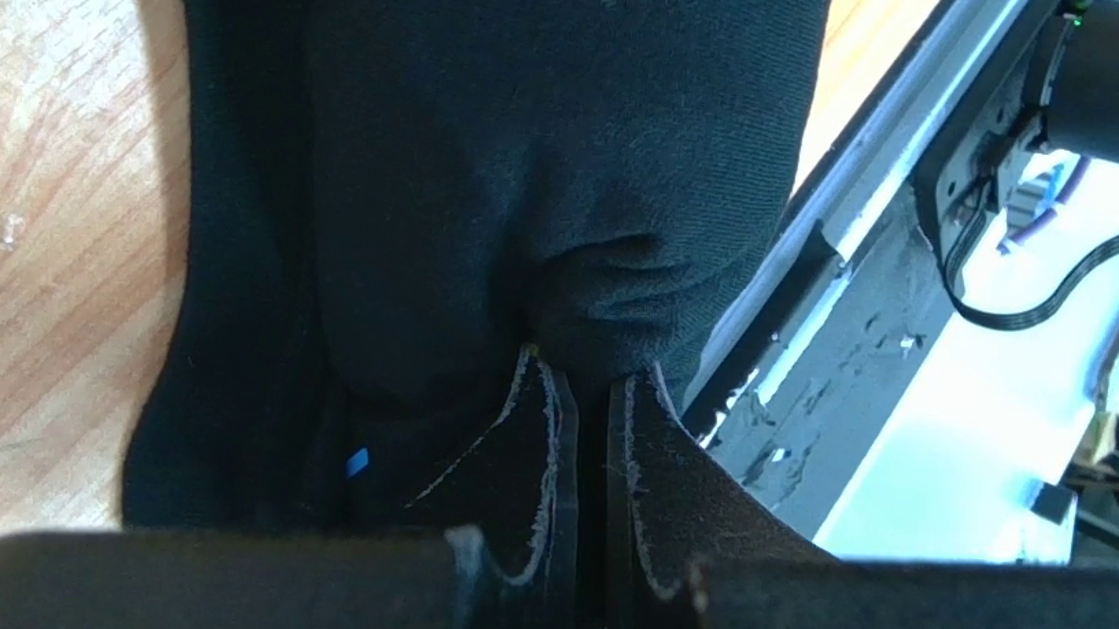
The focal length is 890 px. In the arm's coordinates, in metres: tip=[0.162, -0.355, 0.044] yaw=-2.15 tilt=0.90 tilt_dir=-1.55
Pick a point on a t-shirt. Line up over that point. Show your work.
T-shirt: pixel (576, 22)
Spot straight below the gripper: (456, 297)
Gap right in the image ≈ -0.007 m (measured parallel to the ground, though from here the point appears right of the landing spot)
Gap up in the image ≈ 0.059 m
Image right, in the arm's axes = (cos(yaw), sin(yaw)) = (cos(-2.15), sin(-2.15)) = (-0.547, -0.837)
Image up, in the arm's axes = (-sin(yaw), cos(yaw)) = (0.837, -0.547)
Move = gap right · image right + gap up · image up = -0.007 · (-0.547, -0.837) + 0.059 · (0.837, -0.547) = (0.053, -0.026) m
Goal = tip + move = (0.162, -0.355) + (0.053, -0.026) = (0.215, -0.381) m
Length of the move = √(0.053² + (-0.026)²) = 0.059 m
Lined up to begin with (within 0.02 m)? 0.059 ≥ 0.02, so no
